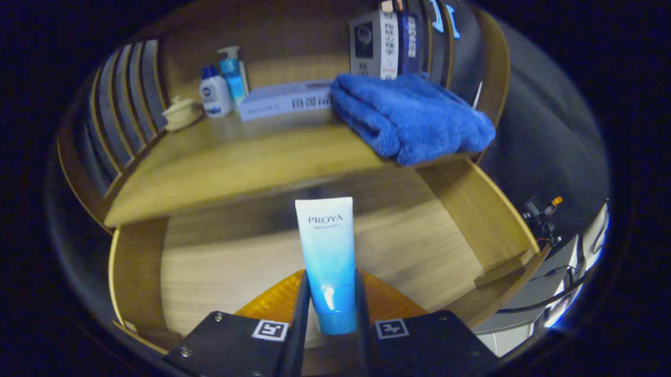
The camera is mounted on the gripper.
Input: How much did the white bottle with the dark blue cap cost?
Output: The photo can't tell us what the bottle cost.
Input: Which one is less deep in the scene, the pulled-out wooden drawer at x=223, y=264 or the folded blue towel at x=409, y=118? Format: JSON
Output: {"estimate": "folded blue towel"}
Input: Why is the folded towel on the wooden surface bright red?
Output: The towel isn't red; it is blue.
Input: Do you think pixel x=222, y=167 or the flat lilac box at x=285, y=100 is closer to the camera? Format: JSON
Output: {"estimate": "pixel x=222, y=167"}
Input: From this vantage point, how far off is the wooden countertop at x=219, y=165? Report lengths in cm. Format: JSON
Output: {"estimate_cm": 18.3}
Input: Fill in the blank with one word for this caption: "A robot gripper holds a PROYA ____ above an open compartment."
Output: Tube
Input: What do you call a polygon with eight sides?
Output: An octagon
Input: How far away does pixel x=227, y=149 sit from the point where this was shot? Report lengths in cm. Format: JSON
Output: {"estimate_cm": 20.8}
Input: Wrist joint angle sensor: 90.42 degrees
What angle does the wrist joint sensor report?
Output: 90.42 degrees
